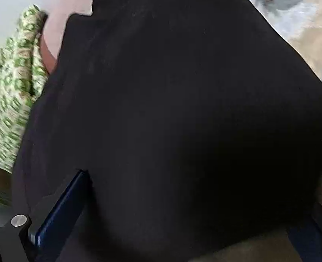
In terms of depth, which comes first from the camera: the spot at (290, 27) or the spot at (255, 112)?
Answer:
The spot at (255, 112), it seems.
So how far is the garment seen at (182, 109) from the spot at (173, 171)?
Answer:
About 2.7 cm, straight-line.
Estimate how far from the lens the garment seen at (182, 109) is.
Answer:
Roughly 10.1 cm.
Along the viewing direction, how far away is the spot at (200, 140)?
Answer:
It's roughly 9.5 cm from the lens.
